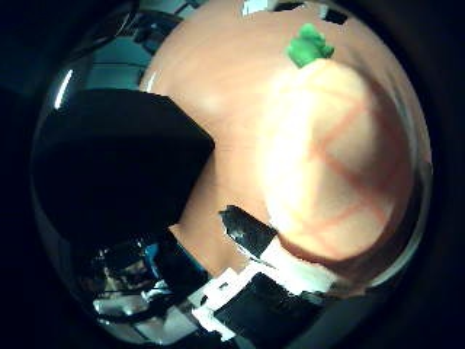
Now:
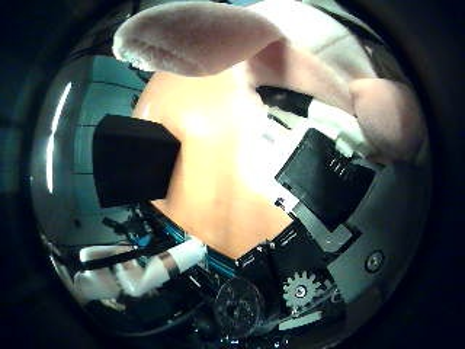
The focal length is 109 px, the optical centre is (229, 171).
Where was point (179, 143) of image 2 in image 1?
[213, 143]
